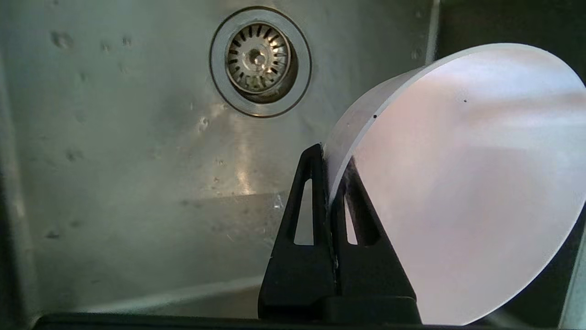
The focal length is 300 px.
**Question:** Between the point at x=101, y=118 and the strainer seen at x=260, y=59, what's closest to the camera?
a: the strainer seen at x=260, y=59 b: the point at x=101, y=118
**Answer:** b: the point at x=101, y=118

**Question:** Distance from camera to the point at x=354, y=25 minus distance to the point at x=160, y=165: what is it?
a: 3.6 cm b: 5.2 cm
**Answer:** b: 5.2 cm

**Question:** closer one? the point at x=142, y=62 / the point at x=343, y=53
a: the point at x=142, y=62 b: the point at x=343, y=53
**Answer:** a: the point at x=142, y=62

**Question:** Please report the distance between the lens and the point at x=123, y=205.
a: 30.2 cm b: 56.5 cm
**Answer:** a: 30.2 cm

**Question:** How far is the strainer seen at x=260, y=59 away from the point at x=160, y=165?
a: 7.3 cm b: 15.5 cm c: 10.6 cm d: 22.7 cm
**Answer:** b: 15.5 cm

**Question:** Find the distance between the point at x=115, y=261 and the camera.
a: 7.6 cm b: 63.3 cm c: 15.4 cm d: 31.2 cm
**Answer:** d: 31.2 cm

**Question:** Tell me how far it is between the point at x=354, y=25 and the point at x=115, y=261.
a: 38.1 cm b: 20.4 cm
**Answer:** a: 38.1 cm

